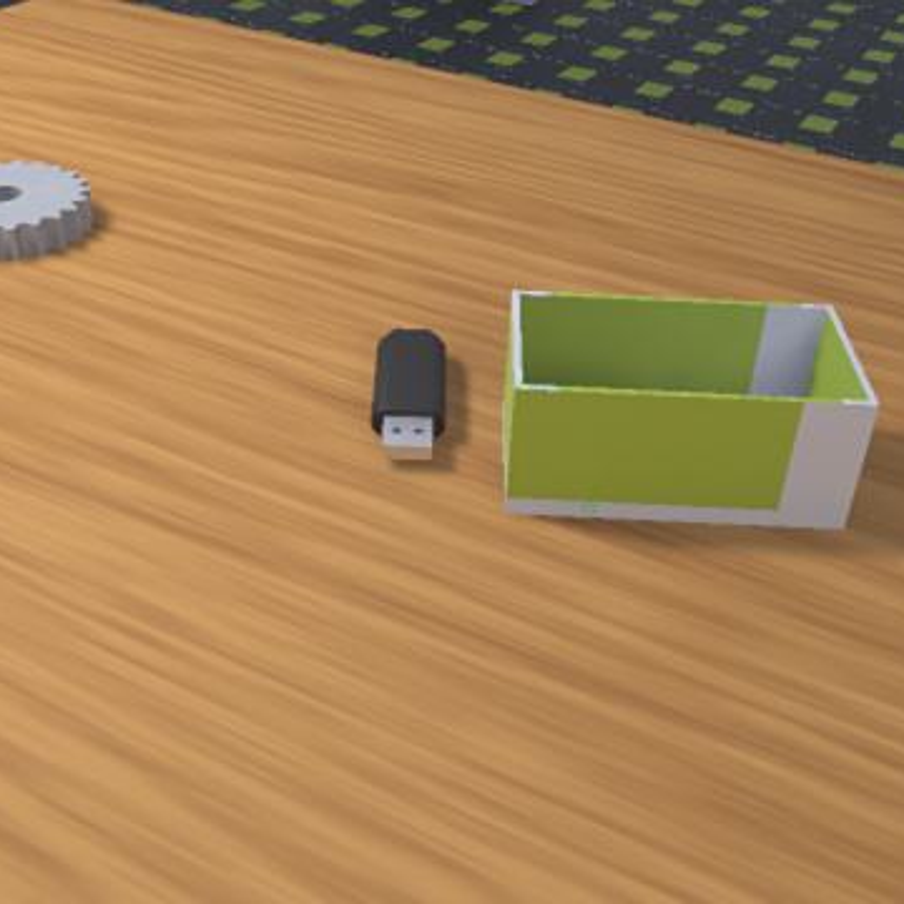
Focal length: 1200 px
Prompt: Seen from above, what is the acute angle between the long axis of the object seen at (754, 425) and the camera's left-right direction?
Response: 2 deg.

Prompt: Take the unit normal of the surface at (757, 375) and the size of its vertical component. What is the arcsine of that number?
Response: 0 deg.

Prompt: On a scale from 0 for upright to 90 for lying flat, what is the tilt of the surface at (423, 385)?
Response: 88 deg.

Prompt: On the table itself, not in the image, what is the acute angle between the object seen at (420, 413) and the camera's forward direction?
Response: 2 deg.

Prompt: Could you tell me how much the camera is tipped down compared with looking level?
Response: 36 deg.

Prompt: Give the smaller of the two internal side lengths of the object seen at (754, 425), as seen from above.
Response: 4.1 centimeters.

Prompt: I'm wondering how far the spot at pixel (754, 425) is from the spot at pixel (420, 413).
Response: 8.1 centimeters.

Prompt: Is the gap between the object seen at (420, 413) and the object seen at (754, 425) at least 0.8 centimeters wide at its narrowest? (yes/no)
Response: Yes.

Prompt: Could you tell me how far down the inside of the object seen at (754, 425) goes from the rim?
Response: 3.2 centimeters.

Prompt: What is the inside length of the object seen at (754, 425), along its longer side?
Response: 7.5 centimeters.

